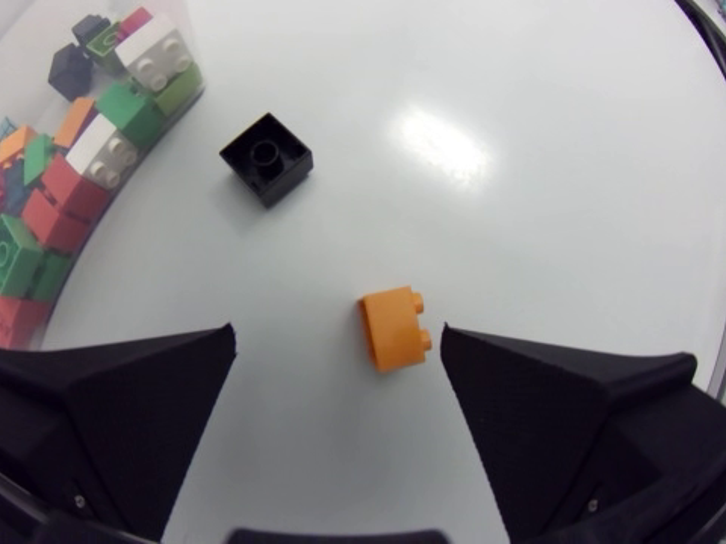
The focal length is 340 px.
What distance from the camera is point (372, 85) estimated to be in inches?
6.98

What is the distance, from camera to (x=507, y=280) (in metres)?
0.171

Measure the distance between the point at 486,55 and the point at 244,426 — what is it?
268 mm

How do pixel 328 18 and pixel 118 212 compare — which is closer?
pixel 118 212

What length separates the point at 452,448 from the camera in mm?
159

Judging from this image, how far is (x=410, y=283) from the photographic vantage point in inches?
6.54

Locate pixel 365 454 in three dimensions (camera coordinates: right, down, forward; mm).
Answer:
(3, 91, 155)

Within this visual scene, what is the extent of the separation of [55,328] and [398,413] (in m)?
0.207

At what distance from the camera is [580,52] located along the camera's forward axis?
0.200m

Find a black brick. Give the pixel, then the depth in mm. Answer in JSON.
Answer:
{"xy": [268, 157], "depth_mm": 157}

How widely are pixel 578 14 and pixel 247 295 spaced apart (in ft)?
1.226

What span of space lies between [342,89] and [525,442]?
0.187m

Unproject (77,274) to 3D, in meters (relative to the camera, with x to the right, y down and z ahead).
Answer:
(-0.166, 0.005, 0.150)

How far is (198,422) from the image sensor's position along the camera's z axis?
0.285 feet

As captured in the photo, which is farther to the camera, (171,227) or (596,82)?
(596,82)

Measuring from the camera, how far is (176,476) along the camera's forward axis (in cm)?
7.0

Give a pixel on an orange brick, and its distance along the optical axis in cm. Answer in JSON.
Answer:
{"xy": [397, 328], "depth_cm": 13.2}

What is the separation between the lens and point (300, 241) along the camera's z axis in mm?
164
